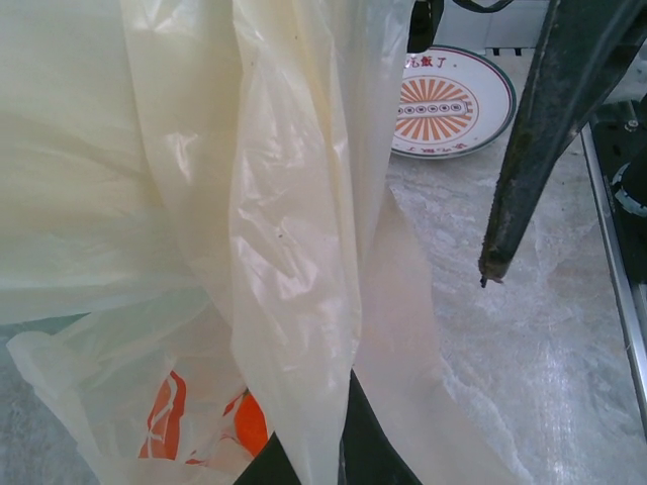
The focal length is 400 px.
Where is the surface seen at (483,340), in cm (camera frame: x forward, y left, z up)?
(35.0, -14.3, -8.5)

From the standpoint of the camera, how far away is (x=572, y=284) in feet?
1.200

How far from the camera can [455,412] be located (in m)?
0.322

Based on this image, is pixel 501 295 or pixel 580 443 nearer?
pixel 580 443

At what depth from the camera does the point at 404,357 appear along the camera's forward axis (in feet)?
1.134

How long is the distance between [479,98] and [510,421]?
0.366 meters

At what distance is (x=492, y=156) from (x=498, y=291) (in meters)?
0.168

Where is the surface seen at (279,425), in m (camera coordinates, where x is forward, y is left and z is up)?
(0.064, 0.007, -0.029)

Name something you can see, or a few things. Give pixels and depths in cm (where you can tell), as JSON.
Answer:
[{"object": "bag", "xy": [283, 253]}, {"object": "plate", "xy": [445, 101], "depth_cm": 49.3}]

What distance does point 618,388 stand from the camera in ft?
1.044

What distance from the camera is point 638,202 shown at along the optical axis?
38.0cm

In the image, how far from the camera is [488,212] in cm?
41.4

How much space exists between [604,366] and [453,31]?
498mm

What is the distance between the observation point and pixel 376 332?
0.358 meters

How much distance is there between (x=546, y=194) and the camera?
0.417m

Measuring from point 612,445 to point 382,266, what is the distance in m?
0.228

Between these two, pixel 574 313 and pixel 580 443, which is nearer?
pixel 580 443
